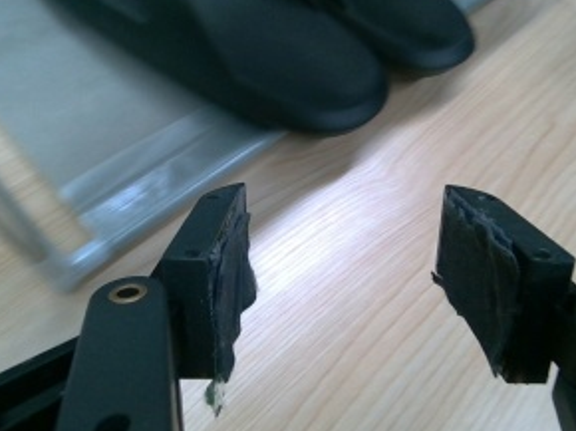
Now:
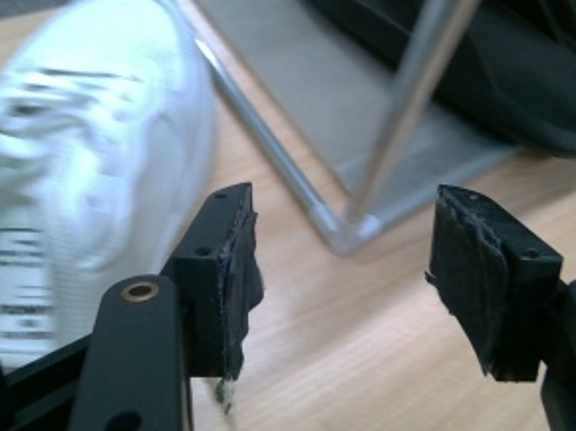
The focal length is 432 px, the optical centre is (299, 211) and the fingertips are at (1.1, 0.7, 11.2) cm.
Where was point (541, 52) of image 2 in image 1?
[296, 23]
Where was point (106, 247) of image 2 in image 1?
out of view
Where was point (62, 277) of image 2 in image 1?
out of view
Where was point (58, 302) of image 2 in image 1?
out of view
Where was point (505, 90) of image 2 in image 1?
[248, 72]
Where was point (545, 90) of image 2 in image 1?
[295, 65]
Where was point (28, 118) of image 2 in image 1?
out of view
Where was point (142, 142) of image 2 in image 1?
out of view
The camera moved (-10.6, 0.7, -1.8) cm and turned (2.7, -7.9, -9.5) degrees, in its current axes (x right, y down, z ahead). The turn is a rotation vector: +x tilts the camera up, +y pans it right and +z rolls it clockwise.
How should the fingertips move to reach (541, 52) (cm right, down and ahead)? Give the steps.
Same point in image 1: (296, 23)
Lens distortion: small
Corrected for the turn = (296, 23) rotated by (-2.7, 7.9, 9.5) degrees = (385, 51)
Shift in x = 385 - 541 = -156 px
Pixels from centre = 385 - 299 = 86 px
Depth = (focal length * move right - pixels from centre * move ahead) / shift = (432 * (-10.6) - 86 * (-1.8)) / (-156) = (-4579.2 - (-154.8)) / (-156) = -4424.4 / (-156) = 28.4 cm
Right of the camera ≈ 16.1 cm
Down from the camera ≈ -10.5 cm
Offset = (right, down, depth) - fingertips = (16.1, -10.5, 28.4) - (1.1, 0.7, 11.2) = (15.0, -11.2, 17.2) cm
Would closing now pinch that exact spot? no
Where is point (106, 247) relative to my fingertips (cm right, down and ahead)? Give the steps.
Same point in image 1: out of view, so can't triangulate
Depth by eye ≈ 14.8 cm
Right of the camera = (x - centre x) * depth / focal length = (106 - 299) * 14.8 / 432 = -6.6 cm
Down from the camera = (y - centre y) * depth / focal length = (247 - 211) * 14.8 / 432 = 1.2 cm
Offset = (right, down, depth) - fingertips = (-6.6, 1.2, 14.8) - (1.1, 0.7, 11.2) = (-7.7, 0.5, 3.6) cm
Would closing now pinch that exact spot? no
